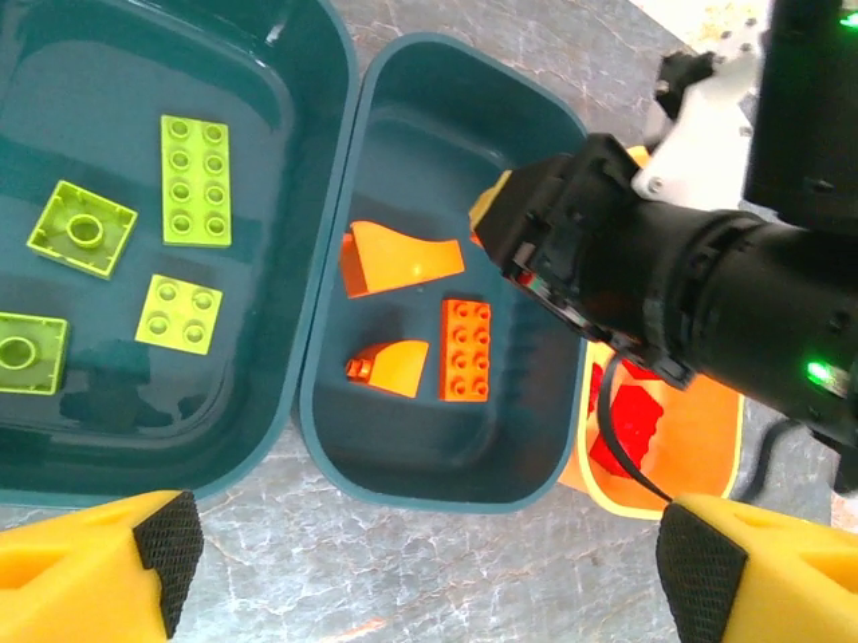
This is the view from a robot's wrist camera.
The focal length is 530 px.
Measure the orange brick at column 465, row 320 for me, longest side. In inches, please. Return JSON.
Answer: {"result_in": 2.5}
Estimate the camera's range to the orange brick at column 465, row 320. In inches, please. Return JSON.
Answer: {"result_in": 13.3}
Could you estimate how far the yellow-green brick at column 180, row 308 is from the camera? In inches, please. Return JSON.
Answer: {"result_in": 9.7}
